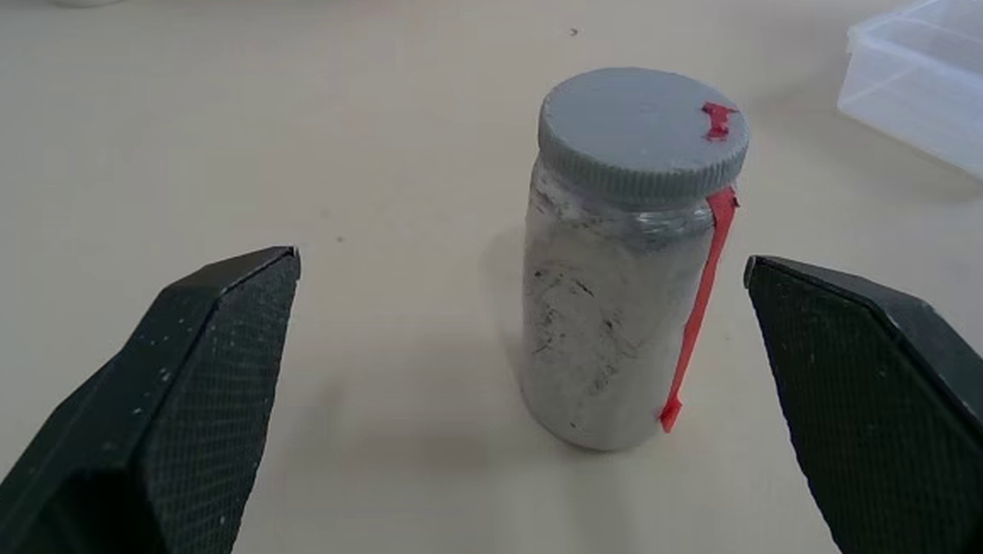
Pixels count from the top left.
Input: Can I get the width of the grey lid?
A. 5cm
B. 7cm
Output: A
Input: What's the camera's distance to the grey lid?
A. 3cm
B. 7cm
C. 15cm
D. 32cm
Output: C
